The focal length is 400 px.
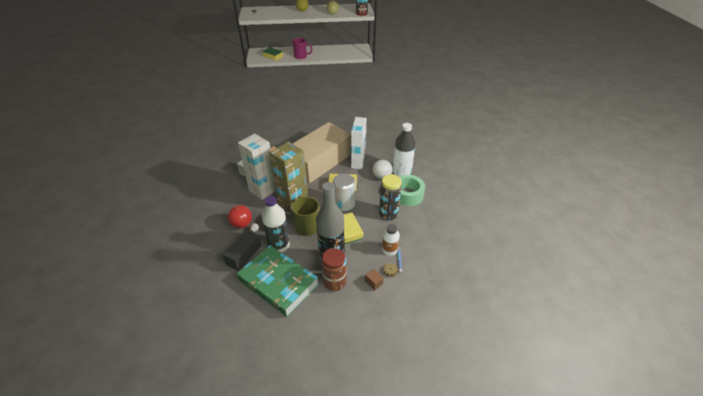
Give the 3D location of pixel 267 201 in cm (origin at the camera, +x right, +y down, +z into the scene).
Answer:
(-23.1, 1.0, 110.1)

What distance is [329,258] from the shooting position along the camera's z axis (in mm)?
1052

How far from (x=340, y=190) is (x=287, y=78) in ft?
3.256

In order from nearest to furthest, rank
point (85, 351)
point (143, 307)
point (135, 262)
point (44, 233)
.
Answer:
point (85, 351) → point (143, 307) → point (135, 262) → point (44, 233)

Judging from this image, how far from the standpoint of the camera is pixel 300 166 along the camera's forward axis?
1255 millimetres

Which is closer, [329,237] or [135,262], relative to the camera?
[329,237]

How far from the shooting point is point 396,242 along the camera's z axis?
1.175 metres

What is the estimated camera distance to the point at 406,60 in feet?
7.162

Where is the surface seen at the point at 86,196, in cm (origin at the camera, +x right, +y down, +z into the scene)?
(-92.8, -0.7, 139.5)

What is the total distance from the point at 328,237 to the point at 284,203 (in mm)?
333

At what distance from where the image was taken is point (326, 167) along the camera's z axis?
1.484m

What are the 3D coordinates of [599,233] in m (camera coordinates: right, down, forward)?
(0.795, 0.114, 1.276)

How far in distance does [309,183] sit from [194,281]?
0.517 m

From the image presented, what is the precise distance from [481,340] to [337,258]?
420mm

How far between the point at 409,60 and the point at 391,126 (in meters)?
0.662

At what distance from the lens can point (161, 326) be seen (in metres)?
1.038

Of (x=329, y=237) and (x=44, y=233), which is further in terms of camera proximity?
(x=44, y=233)

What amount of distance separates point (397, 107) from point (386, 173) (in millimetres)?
534

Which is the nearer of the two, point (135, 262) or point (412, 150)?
point (135, 262)

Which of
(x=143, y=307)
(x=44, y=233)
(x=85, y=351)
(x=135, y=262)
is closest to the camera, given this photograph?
(x=85, y=351)

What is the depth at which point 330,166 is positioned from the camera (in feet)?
4.917

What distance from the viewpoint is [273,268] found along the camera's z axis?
1.131m

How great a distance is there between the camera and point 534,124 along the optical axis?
1731mm
